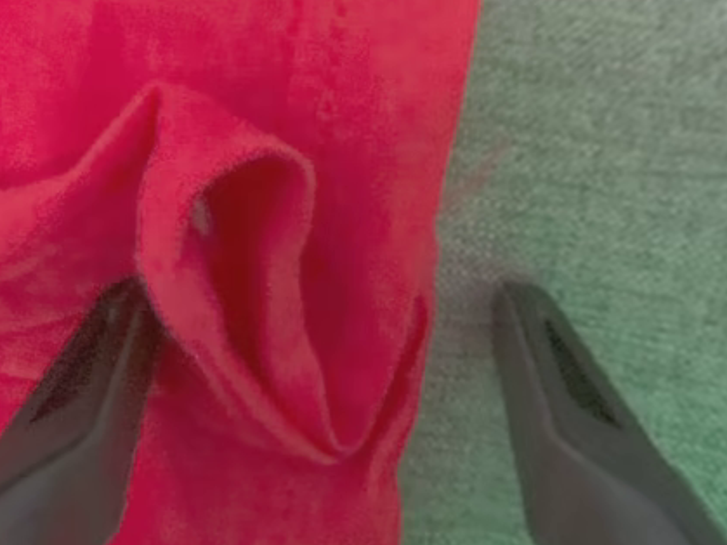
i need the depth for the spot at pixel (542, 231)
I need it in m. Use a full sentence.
Measured from the camera, the spot at pixel (542, 231) is 0.098 meters away.

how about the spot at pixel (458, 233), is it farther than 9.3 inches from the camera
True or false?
false

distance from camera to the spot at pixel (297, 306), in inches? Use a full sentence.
The range from the camera to the spot at pixel (297, 306) is 3.8 inches.

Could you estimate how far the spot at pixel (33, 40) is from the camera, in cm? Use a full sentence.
The distance between the lens and the spot at pixel (33, 40) is 9.9 centimeters.

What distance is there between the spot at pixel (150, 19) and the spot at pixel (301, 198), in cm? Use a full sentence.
The actual distance between the spot at pixel (150, 19) and the spot at pixel (301, 198) is close to 2.8 centimeters.

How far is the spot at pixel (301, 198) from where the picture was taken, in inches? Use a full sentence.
Measured from the camera, the spot at pixel (301, 198) is 3.7 inches away.

